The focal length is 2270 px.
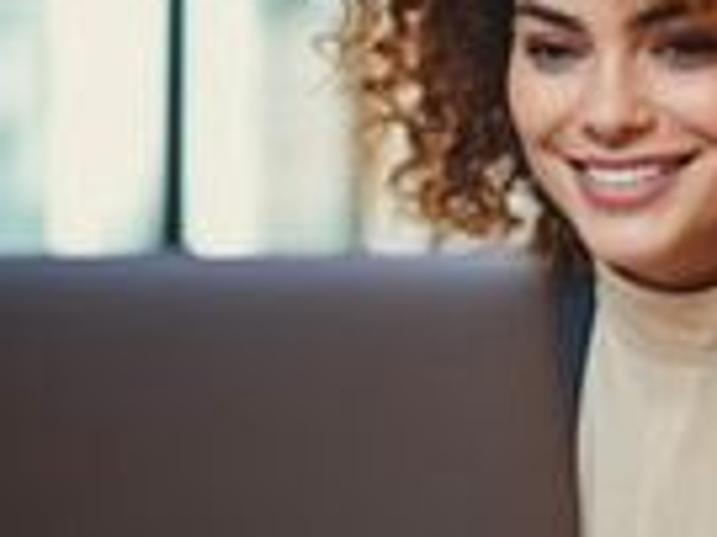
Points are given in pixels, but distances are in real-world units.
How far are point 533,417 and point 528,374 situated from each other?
0.01 meters

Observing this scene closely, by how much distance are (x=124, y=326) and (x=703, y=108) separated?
106 cm

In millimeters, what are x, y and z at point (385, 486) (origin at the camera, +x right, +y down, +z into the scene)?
(7, 63, 664)

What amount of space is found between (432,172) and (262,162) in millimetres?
4637

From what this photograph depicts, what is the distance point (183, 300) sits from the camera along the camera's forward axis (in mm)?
668

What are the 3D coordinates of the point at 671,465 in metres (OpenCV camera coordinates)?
(0.23, 0.14, 1.71)

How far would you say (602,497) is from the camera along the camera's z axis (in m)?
1.72

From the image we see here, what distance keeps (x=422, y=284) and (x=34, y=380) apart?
0.12 metres

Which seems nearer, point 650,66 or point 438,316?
point 438,316

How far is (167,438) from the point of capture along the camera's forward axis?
0.67 meters

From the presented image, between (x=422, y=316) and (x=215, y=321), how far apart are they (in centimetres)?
6

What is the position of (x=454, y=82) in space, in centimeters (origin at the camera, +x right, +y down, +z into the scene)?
(8, -16, 199)

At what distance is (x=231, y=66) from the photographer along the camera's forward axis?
6.53 m

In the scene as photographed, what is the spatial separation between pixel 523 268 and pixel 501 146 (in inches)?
54.1

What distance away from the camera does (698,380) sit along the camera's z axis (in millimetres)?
1734

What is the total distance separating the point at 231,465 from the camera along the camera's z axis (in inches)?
26.4

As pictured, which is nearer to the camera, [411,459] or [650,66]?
[411,459]

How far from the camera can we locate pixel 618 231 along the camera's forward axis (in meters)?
1.67

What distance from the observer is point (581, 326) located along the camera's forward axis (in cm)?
181

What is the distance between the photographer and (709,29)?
5.50 ft
